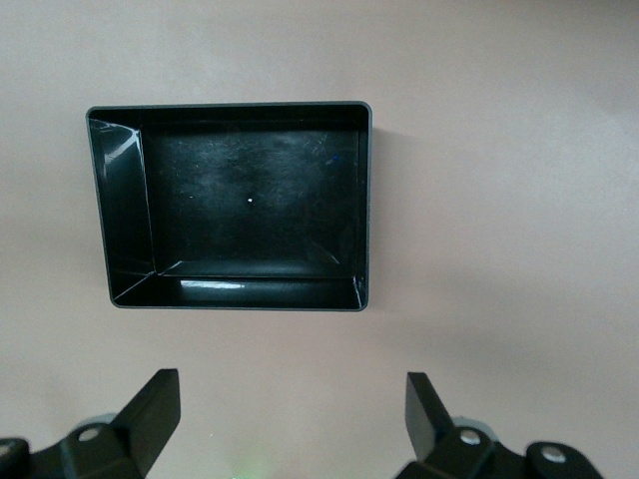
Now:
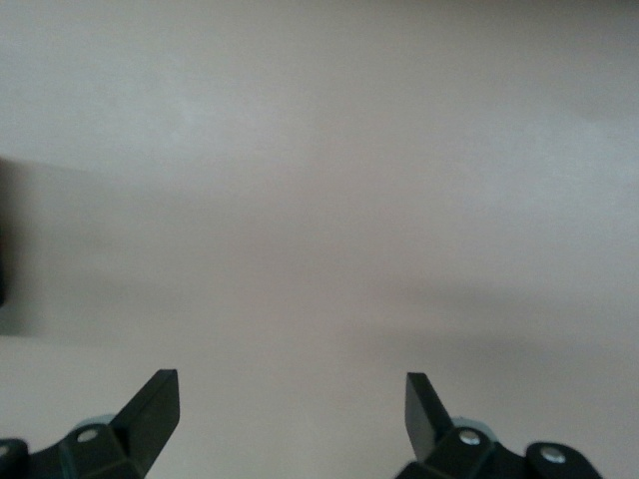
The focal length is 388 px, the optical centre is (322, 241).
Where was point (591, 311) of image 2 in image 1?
[583, 302]
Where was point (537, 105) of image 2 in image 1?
[560, 93]
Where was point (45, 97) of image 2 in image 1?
[67, 36]
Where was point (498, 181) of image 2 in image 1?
[511, 166]
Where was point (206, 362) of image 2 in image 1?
[208, 314]
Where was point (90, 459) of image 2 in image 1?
on the gripper
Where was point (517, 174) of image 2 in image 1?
[530, 160]
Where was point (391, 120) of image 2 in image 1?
[412, 94]
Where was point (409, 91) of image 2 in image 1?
[434, 66]
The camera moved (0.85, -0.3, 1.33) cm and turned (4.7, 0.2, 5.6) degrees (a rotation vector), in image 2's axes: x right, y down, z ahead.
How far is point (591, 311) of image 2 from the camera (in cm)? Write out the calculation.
Same point in image 1: (583, 302)
Lens distortion: small
Corrected for the turn = (583, 302) rotated by (-4.7, -0.2, -5.6) degrees = (591, 309)
Shift in y = 309 - 311 = -2 px, too small to triangulate
Depth ≈ 53.5 cm
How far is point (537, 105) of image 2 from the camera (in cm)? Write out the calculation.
Same point in image 1: (560, 93)
Lens distortion: small
Corrected for the turn = (560, 93) rotated by (-4.7, -0.2, -5.6) degrees = (538, 107)
Shift in y = 107 - 105 = 2 px, too small to triangulate
Depth ≈ 50.0 cm
